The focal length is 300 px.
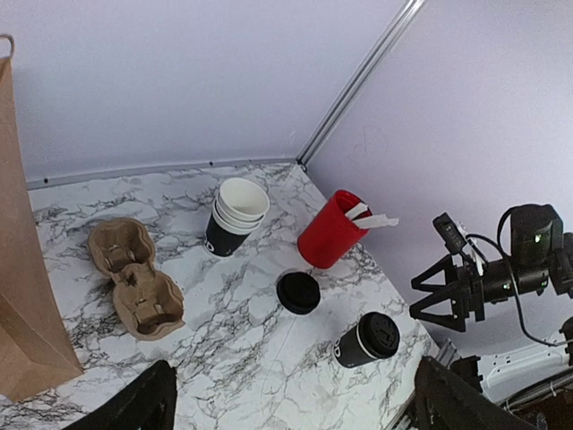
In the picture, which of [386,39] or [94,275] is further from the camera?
[386,39]

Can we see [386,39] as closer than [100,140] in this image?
No

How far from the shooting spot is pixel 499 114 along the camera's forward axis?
567 millimetres

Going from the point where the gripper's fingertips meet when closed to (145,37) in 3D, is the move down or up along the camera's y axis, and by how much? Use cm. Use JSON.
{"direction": "up", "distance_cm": 36.0}

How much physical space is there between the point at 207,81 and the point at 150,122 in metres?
0.142

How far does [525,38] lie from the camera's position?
0.470 metres

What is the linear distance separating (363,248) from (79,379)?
726mm

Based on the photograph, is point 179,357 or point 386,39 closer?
point 179,357

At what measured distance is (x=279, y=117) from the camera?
0.780m

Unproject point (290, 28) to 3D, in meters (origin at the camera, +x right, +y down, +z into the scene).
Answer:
(-0.003, -0.409, 0.554)

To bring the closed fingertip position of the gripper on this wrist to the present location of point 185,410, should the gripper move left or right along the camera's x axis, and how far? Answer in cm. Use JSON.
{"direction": "left", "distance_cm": 15.2}

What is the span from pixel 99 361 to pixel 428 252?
30.52 inches

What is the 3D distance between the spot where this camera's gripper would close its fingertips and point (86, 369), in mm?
394

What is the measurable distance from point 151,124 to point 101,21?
9.74 inches

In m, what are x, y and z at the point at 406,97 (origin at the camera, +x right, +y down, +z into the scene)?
(0.310, -0.333, 0.730)

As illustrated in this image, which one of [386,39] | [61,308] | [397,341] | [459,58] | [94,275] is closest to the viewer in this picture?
[61,308]

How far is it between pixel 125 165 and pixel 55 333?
43.3 centimetres

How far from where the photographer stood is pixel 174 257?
51.4 centimetres

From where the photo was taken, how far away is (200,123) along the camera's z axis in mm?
635

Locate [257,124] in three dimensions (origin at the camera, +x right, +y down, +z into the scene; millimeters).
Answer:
(-89, -248, 748)

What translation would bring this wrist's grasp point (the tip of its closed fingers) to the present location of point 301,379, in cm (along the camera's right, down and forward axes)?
(1.5, 22.2, 38.3)

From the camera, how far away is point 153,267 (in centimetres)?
43.8

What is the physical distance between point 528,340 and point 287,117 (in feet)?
2.943

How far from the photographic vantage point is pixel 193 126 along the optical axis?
0.631 meters

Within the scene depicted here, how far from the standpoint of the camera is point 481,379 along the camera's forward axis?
1.513 feet

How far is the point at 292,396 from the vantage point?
44.7 centimetres

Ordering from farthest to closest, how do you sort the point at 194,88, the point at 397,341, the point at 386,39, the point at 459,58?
the point at 386,39, the point at 459,58, the point at 194,88, the point at 397,341
